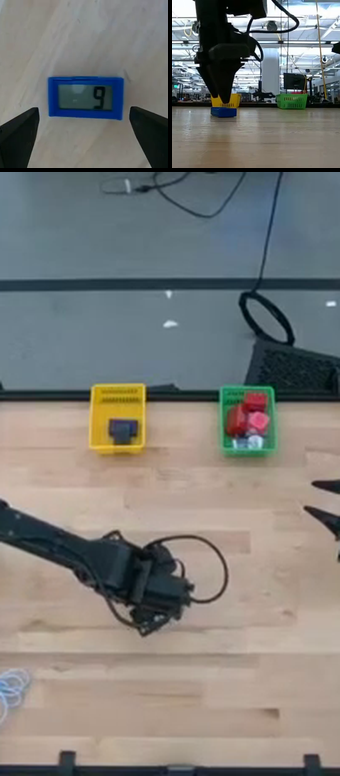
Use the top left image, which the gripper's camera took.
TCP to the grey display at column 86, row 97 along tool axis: 3.2 cm.
